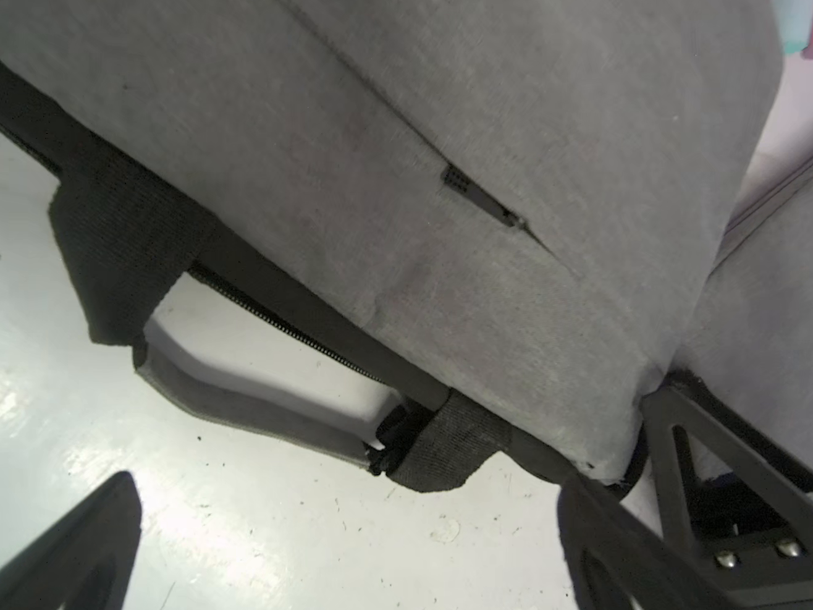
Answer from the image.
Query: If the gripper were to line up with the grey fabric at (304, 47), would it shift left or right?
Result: Going by the photo, left.
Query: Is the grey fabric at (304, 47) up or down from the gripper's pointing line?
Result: You'd move up.
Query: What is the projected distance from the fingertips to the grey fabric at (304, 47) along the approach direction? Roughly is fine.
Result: 8cm more.
